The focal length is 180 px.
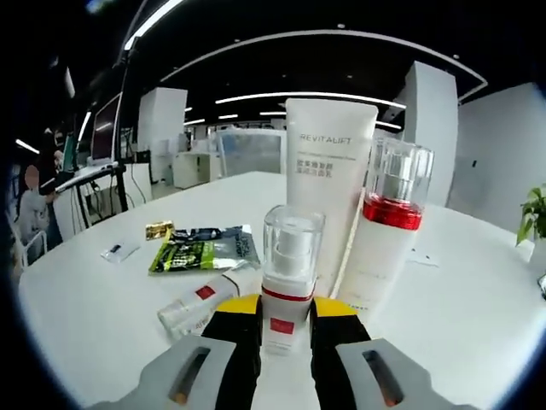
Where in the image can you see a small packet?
(115, 251)

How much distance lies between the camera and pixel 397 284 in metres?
0.198

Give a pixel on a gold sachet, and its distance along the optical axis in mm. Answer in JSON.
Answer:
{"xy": [159, 229], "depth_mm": 292}

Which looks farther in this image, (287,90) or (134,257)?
(287,90)

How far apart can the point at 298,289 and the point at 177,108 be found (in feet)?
16.791

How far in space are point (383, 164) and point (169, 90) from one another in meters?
5.127

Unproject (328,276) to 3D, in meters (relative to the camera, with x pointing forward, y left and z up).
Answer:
(0.120, -0.031, -0.044)

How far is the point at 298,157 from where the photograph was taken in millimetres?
108

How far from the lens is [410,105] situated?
1.801 m

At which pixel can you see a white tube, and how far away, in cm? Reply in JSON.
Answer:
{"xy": [328, 184], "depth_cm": 10.5}

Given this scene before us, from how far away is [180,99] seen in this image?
338.8cm

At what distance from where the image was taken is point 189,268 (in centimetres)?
20.4

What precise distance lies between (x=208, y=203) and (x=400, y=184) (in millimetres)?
445

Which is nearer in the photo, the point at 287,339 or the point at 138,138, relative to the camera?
the point at 287,339

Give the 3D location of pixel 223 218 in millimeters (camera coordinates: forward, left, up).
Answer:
(367, 127, -8)

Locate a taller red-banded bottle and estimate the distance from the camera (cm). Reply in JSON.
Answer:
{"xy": [388, 231], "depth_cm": 8.9}

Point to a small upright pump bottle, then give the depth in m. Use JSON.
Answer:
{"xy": [290, 273], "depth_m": 0.087}

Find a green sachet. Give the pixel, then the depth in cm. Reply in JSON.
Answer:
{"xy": [200, 251], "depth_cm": 24.2}

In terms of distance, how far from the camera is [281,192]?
23.07 inches

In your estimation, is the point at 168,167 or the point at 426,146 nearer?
the point at 426,146

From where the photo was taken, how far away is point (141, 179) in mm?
1442

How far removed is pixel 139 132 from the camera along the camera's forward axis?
3198 millimetres

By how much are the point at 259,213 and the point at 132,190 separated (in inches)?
70.75
